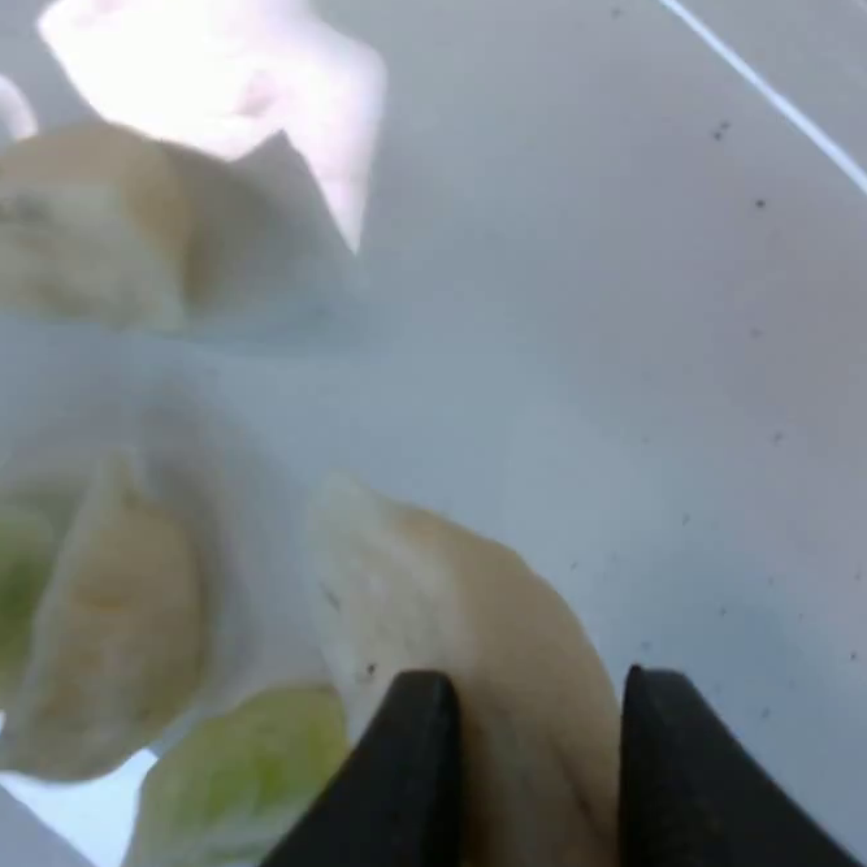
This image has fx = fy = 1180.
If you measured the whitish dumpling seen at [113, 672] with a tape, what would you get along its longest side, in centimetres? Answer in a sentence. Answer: The longest visible dimension of the whitish dumpling seen at [113, 672] is 5.2 cm.
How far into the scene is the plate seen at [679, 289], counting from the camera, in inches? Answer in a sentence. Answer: The plate seen at [679, 289] sits 7.4 in from the camera.
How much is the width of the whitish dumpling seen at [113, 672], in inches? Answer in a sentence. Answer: Edge to edge, the whitish dumpling seen at [113, 672] spans 1.1 in.
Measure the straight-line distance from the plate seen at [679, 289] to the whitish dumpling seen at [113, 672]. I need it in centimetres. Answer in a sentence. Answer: The distance separating the plate seen at [679, 289] and the whitish dumpling seen at [113, 672] is roughly 11.1 cm.
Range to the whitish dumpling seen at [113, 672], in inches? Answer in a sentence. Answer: The whitish dumpling seen at [113, 672] sits 7.6 in from the camera.
